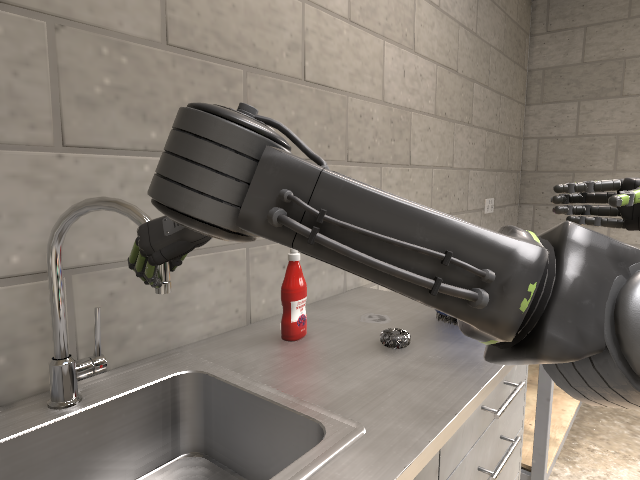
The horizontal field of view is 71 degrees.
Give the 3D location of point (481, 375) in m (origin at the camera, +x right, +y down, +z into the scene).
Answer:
(0.326, 0.273, 0.909)

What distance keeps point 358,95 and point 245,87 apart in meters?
0.515

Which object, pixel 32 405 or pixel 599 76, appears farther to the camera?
pixel 599 76

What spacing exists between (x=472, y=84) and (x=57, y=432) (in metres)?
2.275

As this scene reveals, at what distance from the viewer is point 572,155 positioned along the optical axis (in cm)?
293.3

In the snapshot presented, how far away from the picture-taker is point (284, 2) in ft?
3.991

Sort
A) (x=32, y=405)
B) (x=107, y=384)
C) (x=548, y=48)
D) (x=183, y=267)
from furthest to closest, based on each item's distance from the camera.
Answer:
(x=548, y=48), (x=183, y=267), (x=107, y=384), (x=32, y=405)

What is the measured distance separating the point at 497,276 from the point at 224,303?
3.093 ft

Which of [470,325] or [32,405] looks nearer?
[470,325]

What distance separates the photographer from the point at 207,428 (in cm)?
91.3

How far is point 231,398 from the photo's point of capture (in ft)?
2.834

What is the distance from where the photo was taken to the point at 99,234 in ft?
2.893

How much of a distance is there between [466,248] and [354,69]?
4.378 feet

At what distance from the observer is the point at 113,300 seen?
0.917 metres

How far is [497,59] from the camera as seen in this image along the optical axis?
2565 millimetres

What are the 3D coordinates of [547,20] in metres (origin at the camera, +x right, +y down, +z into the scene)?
(1.486, -1.434, 2.943)

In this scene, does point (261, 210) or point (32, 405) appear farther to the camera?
point (32, 405)

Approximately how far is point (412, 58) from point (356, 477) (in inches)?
63.62

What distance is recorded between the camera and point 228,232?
1.031 ft

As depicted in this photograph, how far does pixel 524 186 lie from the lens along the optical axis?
3.134 meters

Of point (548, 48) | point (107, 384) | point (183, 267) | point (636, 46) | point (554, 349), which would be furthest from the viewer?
point (548, 48)

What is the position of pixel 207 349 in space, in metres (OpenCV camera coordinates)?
(-0.259, 0.252, 1.038)

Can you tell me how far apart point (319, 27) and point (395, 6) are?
1.590 feet
